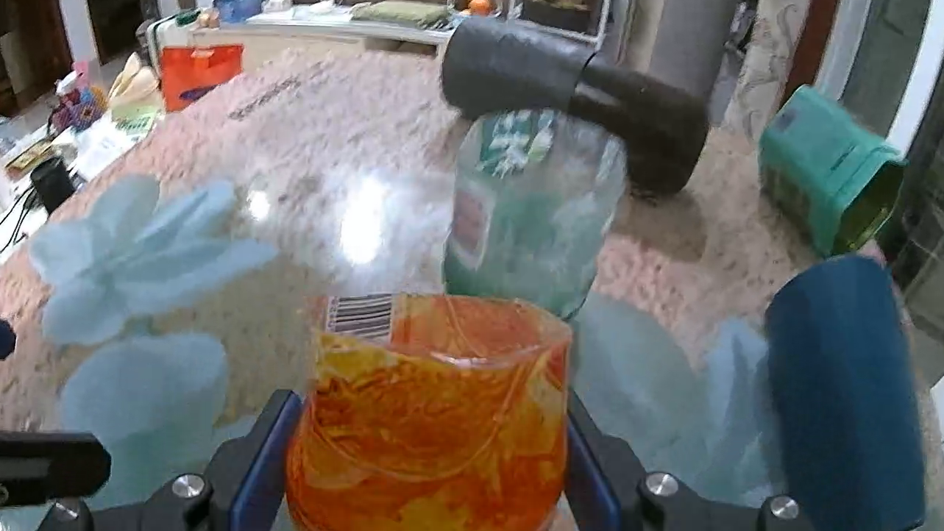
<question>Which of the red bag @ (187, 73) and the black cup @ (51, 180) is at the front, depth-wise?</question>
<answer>black cup</answer>
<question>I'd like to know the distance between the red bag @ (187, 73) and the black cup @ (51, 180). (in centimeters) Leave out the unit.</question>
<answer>36.6</answer>
